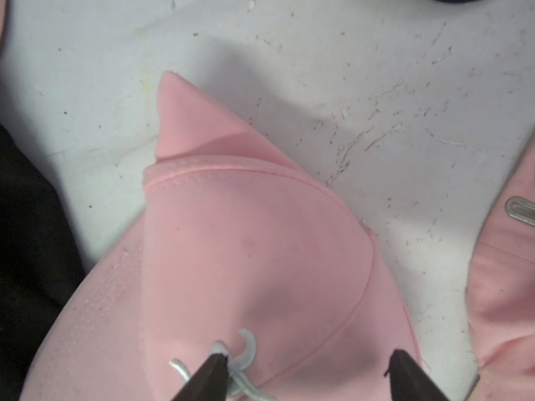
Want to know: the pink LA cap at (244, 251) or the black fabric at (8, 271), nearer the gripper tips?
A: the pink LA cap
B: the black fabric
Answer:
A
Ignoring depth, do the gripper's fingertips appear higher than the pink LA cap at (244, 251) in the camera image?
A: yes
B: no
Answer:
B
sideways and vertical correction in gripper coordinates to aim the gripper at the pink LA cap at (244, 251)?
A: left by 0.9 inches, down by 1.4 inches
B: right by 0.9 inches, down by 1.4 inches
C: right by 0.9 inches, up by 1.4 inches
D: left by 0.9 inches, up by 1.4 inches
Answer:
D
